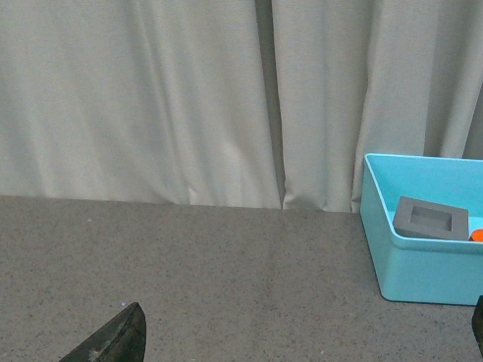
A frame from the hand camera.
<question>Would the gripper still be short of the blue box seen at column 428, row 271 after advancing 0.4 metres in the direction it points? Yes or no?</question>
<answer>No</answer>
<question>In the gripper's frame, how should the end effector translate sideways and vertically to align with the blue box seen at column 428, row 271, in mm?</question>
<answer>right 177 and down 191</answer>
